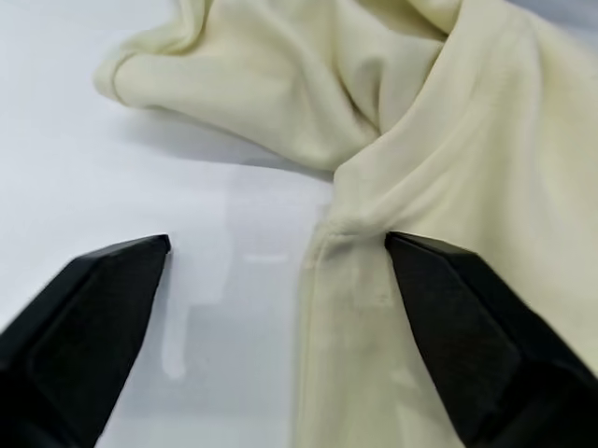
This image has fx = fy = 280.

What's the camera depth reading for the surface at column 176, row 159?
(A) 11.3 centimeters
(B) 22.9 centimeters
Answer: A
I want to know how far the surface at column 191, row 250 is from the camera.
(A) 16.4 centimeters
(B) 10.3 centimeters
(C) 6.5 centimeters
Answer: B
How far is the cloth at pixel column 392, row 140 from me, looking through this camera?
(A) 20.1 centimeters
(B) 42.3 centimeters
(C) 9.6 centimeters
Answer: C
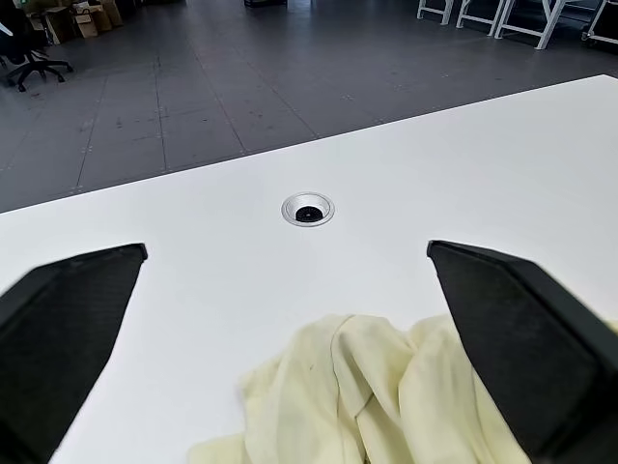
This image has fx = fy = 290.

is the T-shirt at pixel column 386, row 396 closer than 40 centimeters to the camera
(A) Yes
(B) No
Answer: A
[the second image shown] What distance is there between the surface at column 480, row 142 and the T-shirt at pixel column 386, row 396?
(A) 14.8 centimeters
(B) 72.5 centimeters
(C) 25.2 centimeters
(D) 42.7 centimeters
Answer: D
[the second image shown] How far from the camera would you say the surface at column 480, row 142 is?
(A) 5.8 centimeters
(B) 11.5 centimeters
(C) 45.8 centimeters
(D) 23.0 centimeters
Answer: C
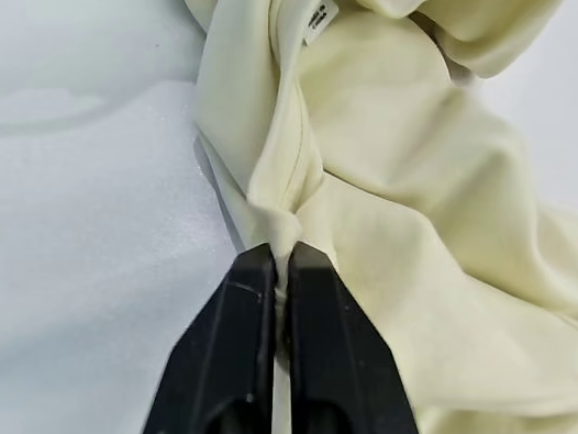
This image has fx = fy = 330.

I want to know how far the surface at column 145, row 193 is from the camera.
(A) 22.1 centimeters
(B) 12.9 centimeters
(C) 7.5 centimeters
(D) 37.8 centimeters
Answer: B
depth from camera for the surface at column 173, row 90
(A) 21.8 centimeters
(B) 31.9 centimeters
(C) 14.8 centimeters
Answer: C
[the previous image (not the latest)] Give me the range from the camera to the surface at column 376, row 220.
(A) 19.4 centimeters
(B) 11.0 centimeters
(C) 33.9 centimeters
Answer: C
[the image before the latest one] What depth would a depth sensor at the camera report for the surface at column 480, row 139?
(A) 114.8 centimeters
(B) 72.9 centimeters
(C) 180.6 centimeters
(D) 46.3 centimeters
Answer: D
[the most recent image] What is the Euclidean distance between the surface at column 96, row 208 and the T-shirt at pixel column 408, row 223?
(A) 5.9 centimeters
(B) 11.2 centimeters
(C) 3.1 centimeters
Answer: B
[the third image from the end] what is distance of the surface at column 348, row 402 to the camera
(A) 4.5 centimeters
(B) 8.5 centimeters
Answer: B
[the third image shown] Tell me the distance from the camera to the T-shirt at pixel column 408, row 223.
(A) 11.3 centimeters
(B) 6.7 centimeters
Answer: A
